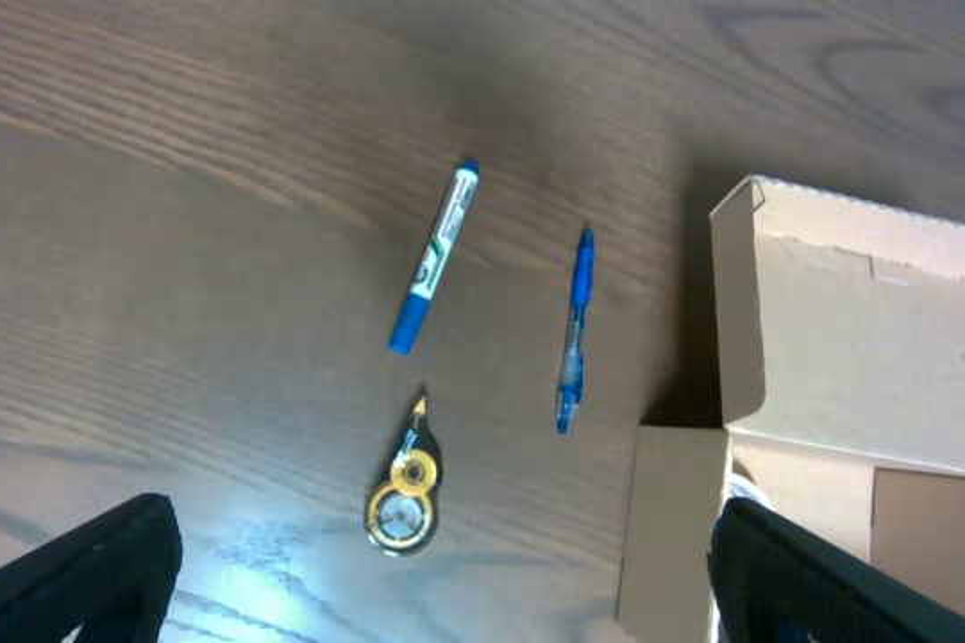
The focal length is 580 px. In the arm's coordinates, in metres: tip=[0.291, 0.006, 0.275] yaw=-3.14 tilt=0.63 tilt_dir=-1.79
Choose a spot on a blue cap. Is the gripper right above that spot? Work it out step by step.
Blue cap: at (410, 320)
Going straight down, the gripper lands at: (366, 442)
Error right in the image ≈ 0.025 m
Error up in the image ≈ 0.079 m
Image right, in the arm's axes = (cos(yaw), sin(yaw)) = (cos(-3.14), sin(-3.14)) = (-1.000, -0.002)
Image up, in the arm's axes = (-sin(yaw), cos(yaw)) = (0.002, -1.000)
Move = error right · image right + error up · image up = 0.025 · (-1.000, -0.002) + 0.079 · (0.002, -1.000) = (-0.025, -0.079) m
Goal = tip + move = (0.291, 0.006) + (-0.025, -0.079) = (0.266, -0.073) m
Length of the move = √((-0.025)² + (-0.079)²) = 0.083 m
Lined up (within 0.02 m)? 0.083 ≥ 0.02, so no
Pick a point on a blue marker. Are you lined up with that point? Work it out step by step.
Blue marker: at (438, 249)
Going straight down, the gripper lands at: (366, 442)
Error right in the image ≈ 0.042 m
Error up in the image ≈ 0.127 m
Image right, in the arm's axes = (cos(yaw), sin(yaw)) = (cos(-3.14), sin(-3.14)) = (-1.000, -0.002)
Image up, in the arm's axes = (-sin(yaw), cos(yaw)) = (0.002, -1.000)
Move = error right · image right + error up · image up = 0.042 · (-1.000, -0.002) + 0.127 · (0.002, -1.000) = (-0.042, -0.127) m
Goal = tip + move = (0.291, 0.006) + (-0.042, -0.127) = (0.249, -0.121) m
Length of the move = √((-0.042)² + (-0.127)²) = 0.134 m
Lined up (within 0.02 m)? 0.134 ≥ 0.02, so no
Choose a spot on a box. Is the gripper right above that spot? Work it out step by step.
Box: at (862, 284)
Going straight down, the gripper lands at: (366, 442)
Error right in the image ≈ 0.283 m
Error up in the image ≈ 0.098 m
Image right, in the arm's axes = (cos(yaw), sin(yaw)) = (cos(-3.14), sin(-3.14)) = (-1.000, -0.002)
Image up, in the arm's axes = (-sin(yaw), cos(yaw)) = (0.002, -1.000)
Move = error right · image right + error up · image up = 0.283 · (-1.000, -0.002) + 0.098 · (0.002, -1.000) = (-0.283, -0.099) m
Goal = tip + move = (0.291, 0.006) + (-0.283, -0.099) = (0.008, -0.093) m
Length of the move = √((-0.283)² + (-0.099)²) = 0.300 m
Lined up (within 0.02 m)? 0.300 ≥ 0.02, so no
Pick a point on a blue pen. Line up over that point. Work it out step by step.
Blue pen: at (569, 399)
Going straight down, the gripper lands at: (366, 442)
Error right in the image ≈ 0.135 m
Error up in the image ≈ 0.030 m
Image right, in the arm's axes = (cos(yaw), sin(yaw)) = (cos(-3.14), sin(-3.14)) = (-1.000, -0.002)
Image up, in the arm's axes = (-sin(yaw), cos(yaw)) = (0.002, -1.000)
Move = error right · image right + error up · image up = 0.135 · (-1.000, -0.002) + 0.030 · (0.002, -1.000) = (-0.135, -0.030) m
Goal = tip + move = (0.291, 0.006) + (-0.135, -0.030) = (0.156, -0.024) m
Length of the move = √((-0.135)² + (-0.030)²) = 0.138 m
Already lined up (within 0.02 m)? 0.138 ≥ 0.02, so no
